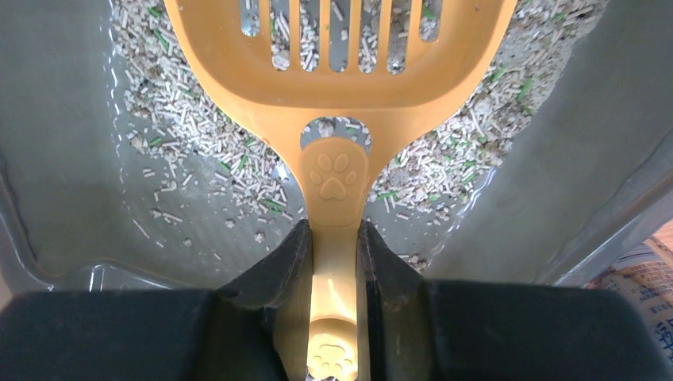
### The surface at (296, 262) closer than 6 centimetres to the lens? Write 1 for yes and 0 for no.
0

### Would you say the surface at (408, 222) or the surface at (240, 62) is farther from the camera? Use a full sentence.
For the surface at (408, 222) versus the surface at (240, 62), the deeper object is the surface at (408, 222).

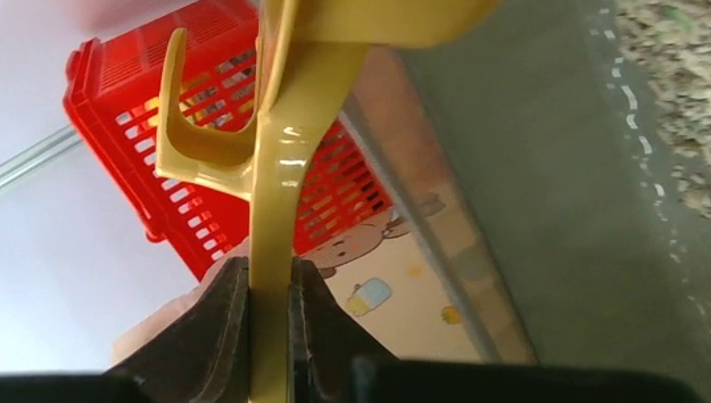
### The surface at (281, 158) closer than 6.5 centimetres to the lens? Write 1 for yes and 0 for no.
0

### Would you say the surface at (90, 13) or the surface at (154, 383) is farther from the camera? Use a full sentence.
For the surface at (90, 13) versus the surface at (154, 383), the deeper object is the surface at (90, 13).

